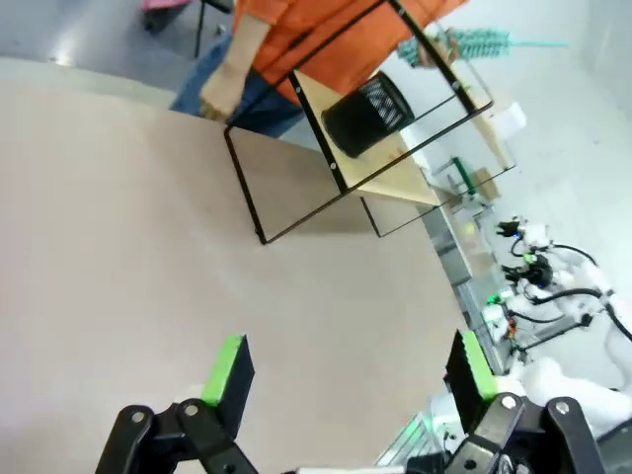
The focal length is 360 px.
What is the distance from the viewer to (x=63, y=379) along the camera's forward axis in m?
0.237

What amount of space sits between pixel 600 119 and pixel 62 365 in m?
3.971

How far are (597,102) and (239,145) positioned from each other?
3662mm

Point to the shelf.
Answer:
(395, 168)

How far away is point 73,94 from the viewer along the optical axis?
35.3 centimetres

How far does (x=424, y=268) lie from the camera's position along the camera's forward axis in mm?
1056

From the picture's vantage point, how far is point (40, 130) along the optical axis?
302mm

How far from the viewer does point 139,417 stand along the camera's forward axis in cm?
8.6

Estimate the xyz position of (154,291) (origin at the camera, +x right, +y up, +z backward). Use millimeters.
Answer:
(-184, -40, -359)

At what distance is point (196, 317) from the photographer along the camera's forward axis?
1.271 ft

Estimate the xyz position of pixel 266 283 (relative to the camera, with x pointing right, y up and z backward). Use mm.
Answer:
(-82, -41, -505)

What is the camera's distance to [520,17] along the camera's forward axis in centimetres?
240.7

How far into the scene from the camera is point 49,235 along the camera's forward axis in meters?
0.279

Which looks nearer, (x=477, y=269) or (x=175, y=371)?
(x=175, y=371)

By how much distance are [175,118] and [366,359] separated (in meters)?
0.519

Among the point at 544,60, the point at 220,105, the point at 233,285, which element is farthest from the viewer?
the point at 544,60

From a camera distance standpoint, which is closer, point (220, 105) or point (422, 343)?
point (220, 105)

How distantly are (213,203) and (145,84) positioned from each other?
146.7 centimetres
